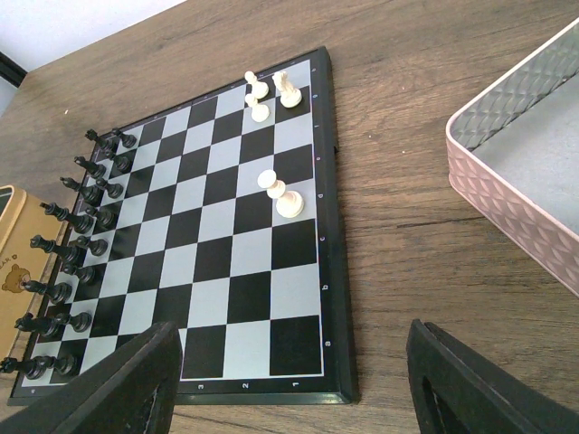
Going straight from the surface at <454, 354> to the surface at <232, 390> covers 167 mm.
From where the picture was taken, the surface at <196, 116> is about 344 mm away.
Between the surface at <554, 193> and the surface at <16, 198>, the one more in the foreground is the surface at <554, 193>.
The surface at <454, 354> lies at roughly 71 mm from the camera.
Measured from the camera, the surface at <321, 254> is 220 mm away.
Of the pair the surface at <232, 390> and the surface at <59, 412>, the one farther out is the surface at <232, 390>.
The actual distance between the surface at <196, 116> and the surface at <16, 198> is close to 200 mm.
